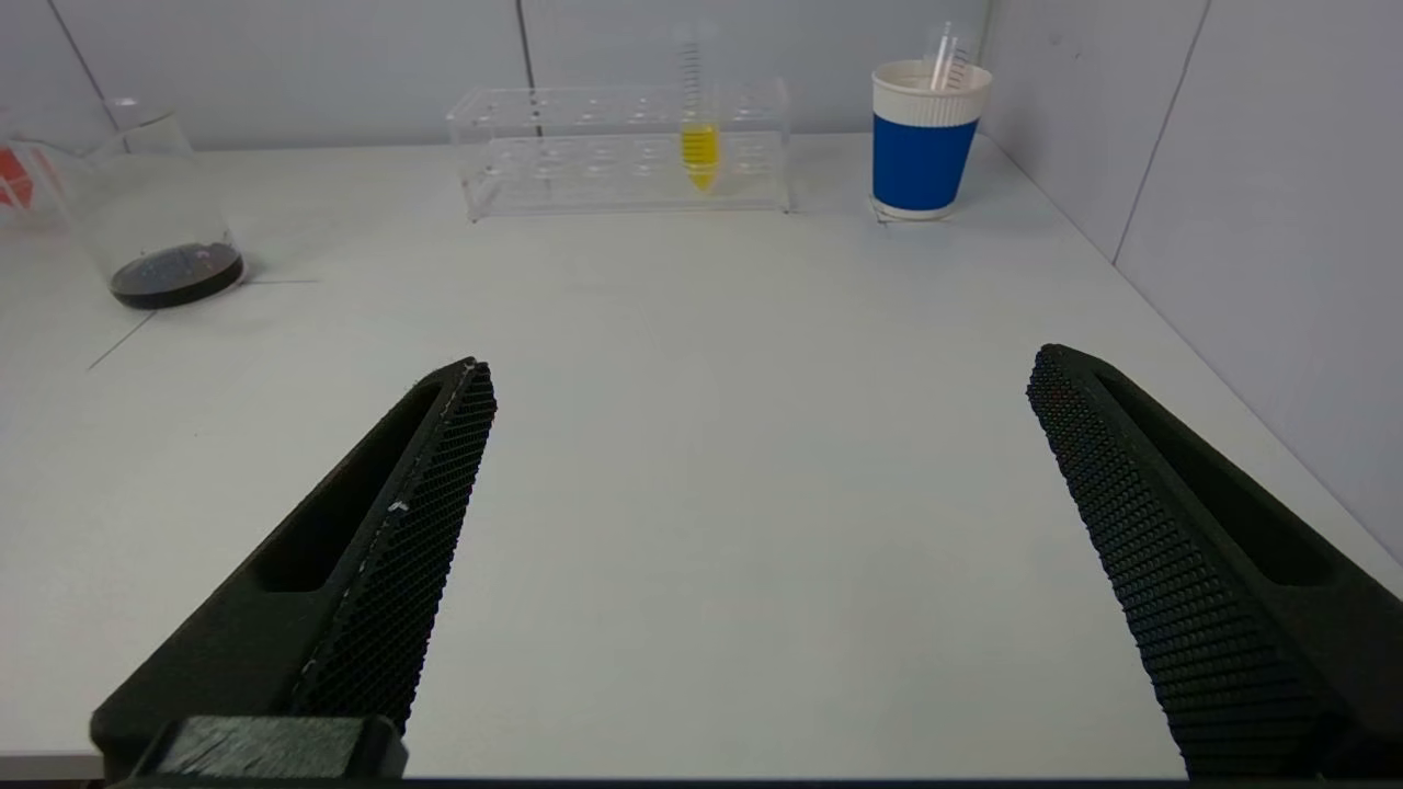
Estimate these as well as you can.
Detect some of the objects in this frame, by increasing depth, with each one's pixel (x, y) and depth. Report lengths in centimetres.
1. clear plastic beaker: [135, 197]; 39.5 cm
2. blue white paper cup: [923, 136]; 45.9 cm
3. clear plastic tube: [946, 58]; 48.3 cm
4. clear plastic tube: [699, 126]; 50.1 cm
5. clear test tube rack: [534, 150]; 61.0 cm

